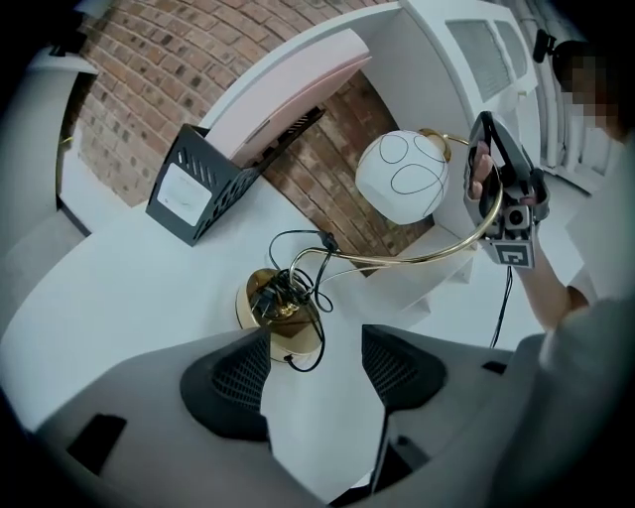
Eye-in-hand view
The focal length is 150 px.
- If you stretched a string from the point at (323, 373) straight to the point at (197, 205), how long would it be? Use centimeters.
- 34.9 cm.
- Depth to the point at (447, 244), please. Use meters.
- 0.503 m.
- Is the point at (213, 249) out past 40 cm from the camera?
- No.
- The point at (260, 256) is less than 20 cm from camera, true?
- No.
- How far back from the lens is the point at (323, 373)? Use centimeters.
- 24.8 cm.
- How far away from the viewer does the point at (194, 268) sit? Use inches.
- 6.8 in.
